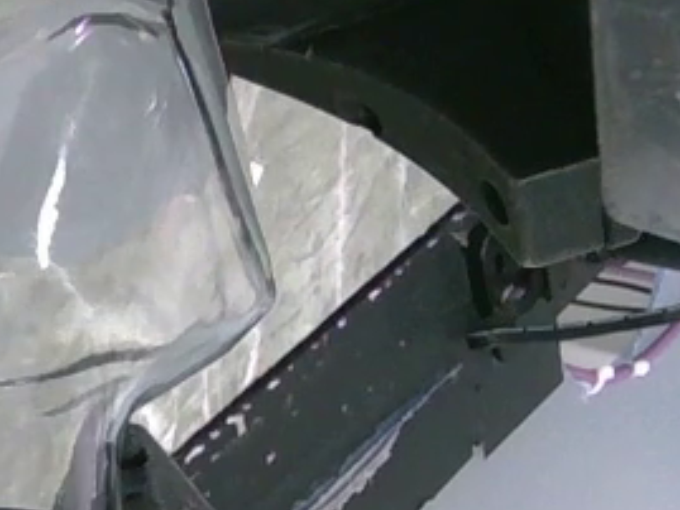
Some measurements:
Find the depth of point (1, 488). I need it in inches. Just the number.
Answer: 4.3
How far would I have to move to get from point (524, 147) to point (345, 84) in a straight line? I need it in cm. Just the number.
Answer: 3.5
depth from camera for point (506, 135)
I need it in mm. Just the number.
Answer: 173
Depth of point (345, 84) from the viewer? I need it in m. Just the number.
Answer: 0.191
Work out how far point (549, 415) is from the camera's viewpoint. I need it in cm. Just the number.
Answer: 57.7
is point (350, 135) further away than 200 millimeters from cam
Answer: yes
